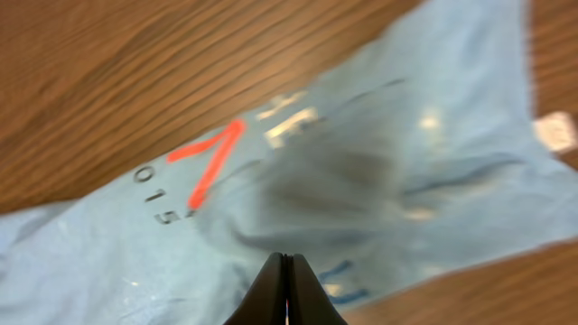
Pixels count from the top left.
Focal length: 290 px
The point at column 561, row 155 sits 0.210 m from the camera.
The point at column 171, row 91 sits 0.218 m from the camera.
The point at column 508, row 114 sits 0.195 m from the camera.
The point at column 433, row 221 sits 0.207 m from the camera.
